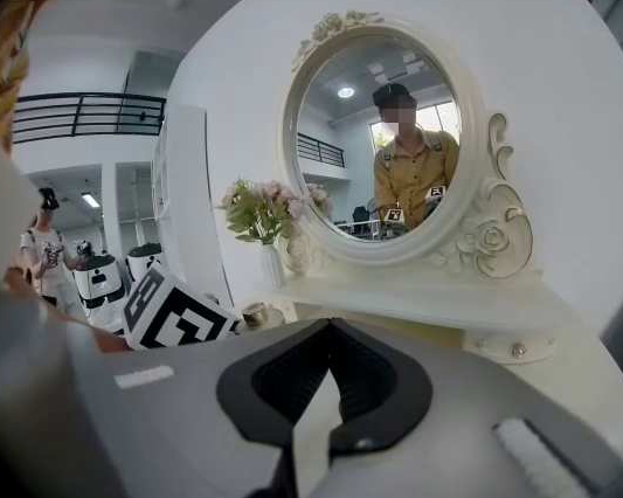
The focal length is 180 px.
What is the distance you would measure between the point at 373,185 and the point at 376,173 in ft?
0.09

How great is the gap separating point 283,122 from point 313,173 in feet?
0.65

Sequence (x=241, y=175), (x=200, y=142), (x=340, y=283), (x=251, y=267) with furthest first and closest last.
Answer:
1. (x=200, y=142)
2. (x=251, y=267)
3. (x=241, y=175)
4. (x=340, y=283)

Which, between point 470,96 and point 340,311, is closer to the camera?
point 470,96

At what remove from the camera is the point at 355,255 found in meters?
0.42

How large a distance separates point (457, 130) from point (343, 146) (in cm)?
26.6

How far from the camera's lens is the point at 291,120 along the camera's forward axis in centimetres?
46.5

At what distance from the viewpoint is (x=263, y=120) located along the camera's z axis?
0.54 m

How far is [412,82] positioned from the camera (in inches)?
9.65

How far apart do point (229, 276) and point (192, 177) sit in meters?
0.65

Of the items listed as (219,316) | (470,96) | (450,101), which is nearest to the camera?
(219,316)

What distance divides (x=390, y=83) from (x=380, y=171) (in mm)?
214

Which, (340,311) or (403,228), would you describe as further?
(340,311)

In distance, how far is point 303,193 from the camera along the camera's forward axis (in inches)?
20.01

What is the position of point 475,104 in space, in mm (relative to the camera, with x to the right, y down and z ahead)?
(285, -252, 172)

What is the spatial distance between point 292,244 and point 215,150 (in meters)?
0.79

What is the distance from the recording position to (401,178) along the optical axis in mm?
330

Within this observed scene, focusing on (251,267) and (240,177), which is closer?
(240,177)

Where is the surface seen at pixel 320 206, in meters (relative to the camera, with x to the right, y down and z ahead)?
(0.026, -0.121, 0.487)

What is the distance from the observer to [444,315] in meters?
0.22

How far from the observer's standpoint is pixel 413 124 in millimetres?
278

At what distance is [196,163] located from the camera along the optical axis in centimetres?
93.4

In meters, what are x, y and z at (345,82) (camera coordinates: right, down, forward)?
(0.079, -0.434, 0.340)
